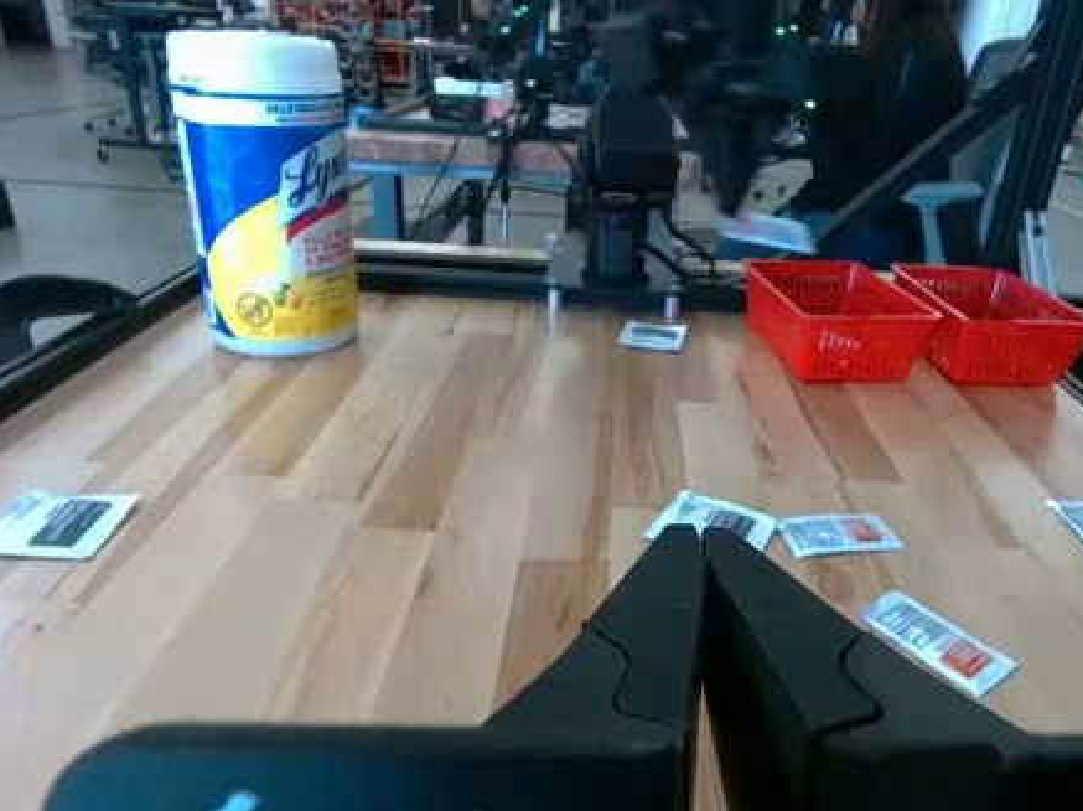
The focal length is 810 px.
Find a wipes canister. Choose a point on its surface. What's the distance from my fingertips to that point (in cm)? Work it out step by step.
Where the fingertips would meet: at (713, 576), depth: about 11.0 cm
Wipes canister: at (254, 80), depth: about 50.1 cm
Ahead = object depth - fingertip depth = 50.1 - 11.0 = 39.1 cm
Right of the fingertips: about -25.2 cm
Down from the fingertips: about -24.2 cm
Straight-line distance = sqrt(ahead^2 + right^2 + down^2) = sqrt(39.1^2 + (-25.2)^2 + (-24.2)^2) = 52.4 cm
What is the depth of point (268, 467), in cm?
45.0
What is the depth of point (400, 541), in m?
0.398
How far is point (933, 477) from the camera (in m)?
0.491
